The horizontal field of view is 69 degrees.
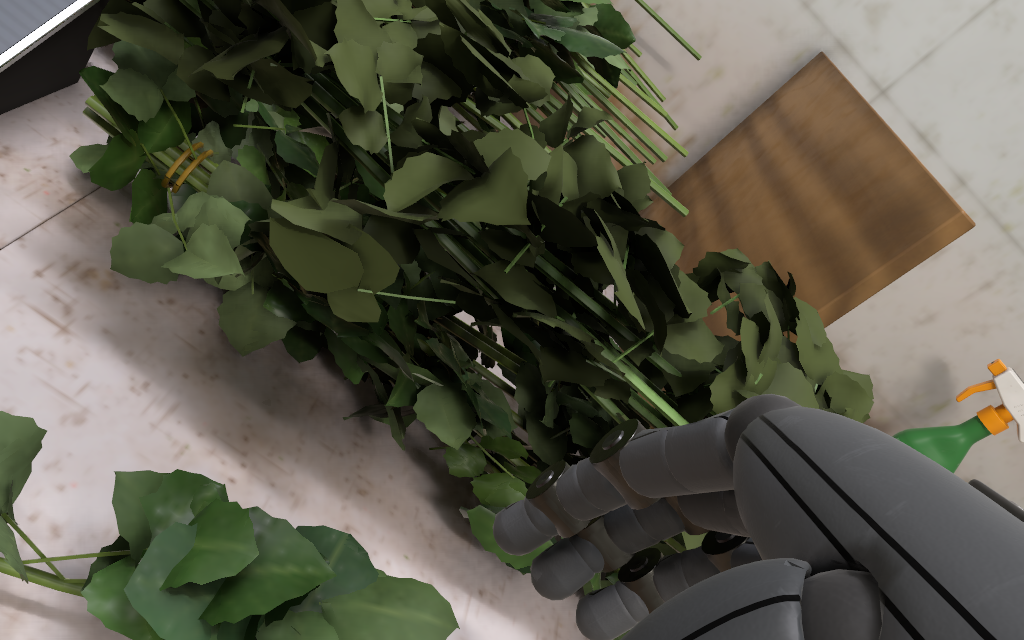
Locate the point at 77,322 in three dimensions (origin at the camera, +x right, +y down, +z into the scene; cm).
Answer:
(-20.3, 0.1, 34.8)

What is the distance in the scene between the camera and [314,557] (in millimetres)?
268

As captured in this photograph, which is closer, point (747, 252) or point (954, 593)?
point (954, 593)

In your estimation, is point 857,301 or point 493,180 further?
point 857,301

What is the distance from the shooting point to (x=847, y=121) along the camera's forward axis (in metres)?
0.658

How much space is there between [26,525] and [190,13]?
0.727 ft

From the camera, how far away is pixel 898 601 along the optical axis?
68 millimetres

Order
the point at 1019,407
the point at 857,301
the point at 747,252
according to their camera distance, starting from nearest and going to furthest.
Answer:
the point at 857,301
the point at 747,252
the point at 1019,407

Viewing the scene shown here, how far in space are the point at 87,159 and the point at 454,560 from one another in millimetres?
290

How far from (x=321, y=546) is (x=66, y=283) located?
19.0 cm

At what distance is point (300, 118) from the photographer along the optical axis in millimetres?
488

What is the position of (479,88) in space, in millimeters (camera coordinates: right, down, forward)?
(-15, -107, 345)

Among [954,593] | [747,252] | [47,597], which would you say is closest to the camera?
[954,593]

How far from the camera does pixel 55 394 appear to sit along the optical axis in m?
0.320

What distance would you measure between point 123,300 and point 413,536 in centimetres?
19.3

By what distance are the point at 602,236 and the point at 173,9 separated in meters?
0.207

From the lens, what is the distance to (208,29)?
0.293 meters

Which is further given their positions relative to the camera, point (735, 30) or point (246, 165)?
point (735, 30)

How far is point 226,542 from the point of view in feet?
0.819

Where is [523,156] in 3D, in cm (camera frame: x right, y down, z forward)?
(0.4, -6.3, 28.5)

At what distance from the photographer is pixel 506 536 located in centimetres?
16.6

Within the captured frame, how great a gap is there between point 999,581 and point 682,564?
102mm

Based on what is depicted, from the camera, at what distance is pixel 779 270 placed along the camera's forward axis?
22.97 inches
